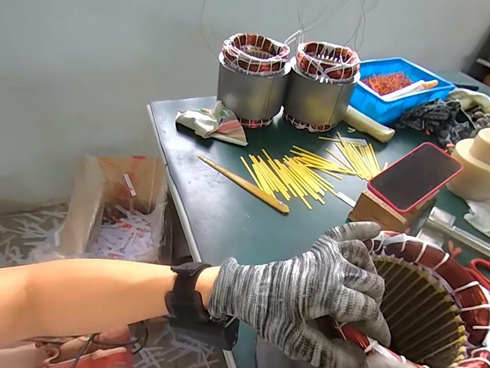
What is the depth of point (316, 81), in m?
0.63
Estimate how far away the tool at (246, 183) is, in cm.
55.7
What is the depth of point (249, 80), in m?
0.60
